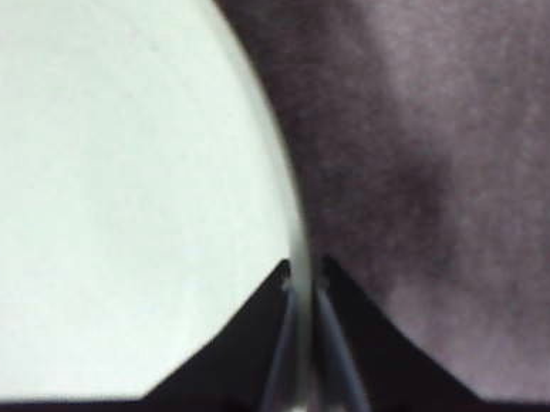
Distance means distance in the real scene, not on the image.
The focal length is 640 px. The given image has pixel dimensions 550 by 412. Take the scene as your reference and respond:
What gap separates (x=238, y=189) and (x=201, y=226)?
0.60 inches

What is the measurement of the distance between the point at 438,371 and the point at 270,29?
0.335 ft

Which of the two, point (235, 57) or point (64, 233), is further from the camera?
point (64, 233)

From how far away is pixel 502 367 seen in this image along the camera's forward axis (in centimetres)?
14.0

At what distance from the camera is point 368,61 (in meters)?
0.148

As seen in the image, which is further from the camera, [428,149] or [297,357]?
[428,149]

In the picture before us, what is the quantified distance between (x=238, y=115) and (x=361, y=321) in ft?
0.209

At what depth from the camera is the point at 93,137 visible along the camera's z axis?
0.561ft

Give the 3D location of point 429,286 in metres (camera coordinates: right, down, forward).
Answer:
(0.035, 0.018, 0.146)

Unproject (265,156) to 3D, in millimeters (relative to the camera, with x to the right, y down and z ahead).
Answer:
(-2, -11, 145)

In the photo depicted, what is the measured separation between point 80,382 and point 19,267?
0.038 metres

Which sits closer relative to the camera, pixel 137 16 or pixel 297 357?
pixel 297 357

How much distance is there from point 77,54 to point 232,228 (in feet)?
0.203

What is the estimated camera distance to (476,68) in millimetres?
135

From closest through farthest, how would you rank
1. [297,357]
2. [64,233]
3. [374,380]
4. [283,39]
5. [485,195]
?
[374,380] < [297,357] < [485,195] < [283,39] < [64,233]

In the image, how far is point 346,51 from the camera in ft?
0.495

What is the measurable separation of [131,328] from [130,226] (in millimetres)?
28

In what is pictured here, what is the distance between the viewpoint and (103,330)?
0.181m

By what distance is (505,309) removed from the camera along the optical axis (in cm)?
13.8

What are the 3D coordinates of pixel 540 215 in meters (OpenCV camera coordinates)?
(0.055, 0.002, 0.132)

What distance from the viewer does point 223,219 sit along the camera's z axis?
6.13 inches

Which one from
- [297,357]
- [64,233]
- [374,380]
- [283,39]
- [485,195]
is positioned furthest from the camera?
[64,233]

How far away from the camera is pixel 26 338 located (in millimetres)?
195
